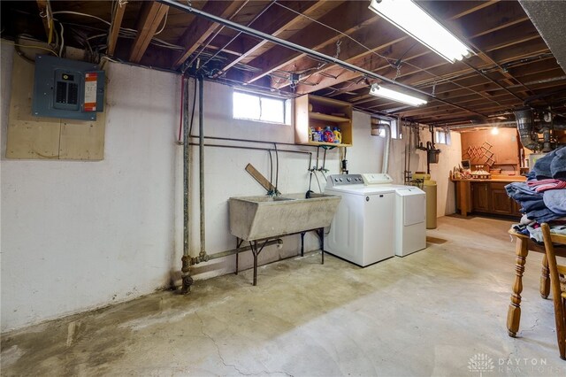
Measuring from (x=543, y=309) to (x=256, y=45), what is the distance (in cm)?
335

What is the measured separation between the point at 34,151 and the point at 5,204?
1.46 feet

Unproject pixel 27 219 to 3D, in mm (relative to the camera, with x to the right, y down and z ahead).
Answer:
(-2022, 249, 1990)

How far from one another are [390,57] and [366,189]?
1623 mm

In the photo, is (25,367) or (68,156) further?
(68,156)

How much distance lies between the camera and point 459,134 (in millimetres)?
6973

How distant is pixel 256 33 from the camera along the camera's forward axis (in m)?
1.72

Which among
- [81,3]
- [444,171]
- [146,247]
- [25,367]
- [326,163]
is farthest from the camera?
[444,171]

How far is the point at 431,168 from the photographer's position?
20.0 ft

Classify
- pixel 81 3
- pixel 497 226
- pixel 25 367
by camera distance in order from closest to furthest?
1. pixel 25 367
2. pixel 81 3
3. pixel 497 226

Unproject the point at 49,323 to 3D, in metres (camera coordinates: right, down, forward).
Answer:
(-1.91, 1.10, 2.05)

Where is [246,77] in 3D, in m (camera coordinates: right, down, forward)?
(-0.44, -1.32, 2.99)

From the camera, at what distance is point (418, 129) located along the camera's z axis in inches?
225

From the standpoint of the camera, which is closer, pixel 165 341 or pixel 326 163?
pixel 165 341

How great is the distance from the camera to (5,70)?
6.24 ft

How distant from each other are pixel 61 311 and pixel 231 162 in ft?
6.67

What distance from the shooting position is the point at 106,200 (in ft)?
7.49

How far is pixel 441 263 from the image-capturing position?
10.9 feet

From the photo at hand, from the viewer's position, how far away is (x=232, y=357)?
65.6 inches

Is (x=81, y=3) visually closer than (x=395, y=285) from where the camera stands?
Yes

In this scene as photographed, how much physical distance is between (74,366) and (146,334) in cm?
42

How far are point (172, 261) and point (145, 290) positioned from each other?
0.35m

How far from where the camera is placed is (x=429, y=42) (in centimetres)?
186
